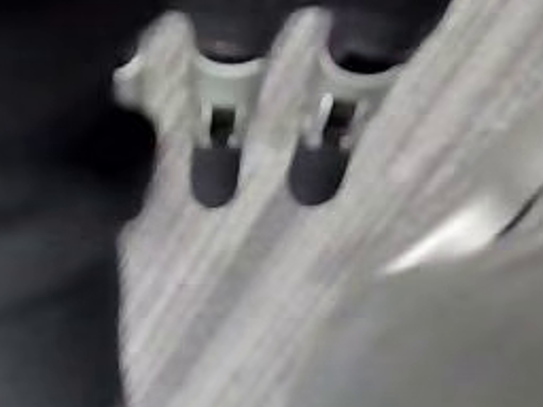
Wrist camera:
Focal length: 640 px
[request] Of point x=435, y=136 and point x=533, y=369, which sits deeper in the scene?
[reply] point x=435, y=136
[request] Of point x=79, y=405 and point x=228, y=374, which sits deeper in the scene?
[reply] point x=228, y=374
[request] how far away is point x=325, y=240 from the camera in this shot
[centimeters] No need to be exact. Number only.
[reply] 61
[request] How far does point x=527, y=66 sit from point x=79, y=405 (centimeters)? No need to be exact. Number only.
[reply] 57
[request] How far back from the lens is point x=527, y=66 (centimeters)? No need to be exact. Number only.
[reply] 57
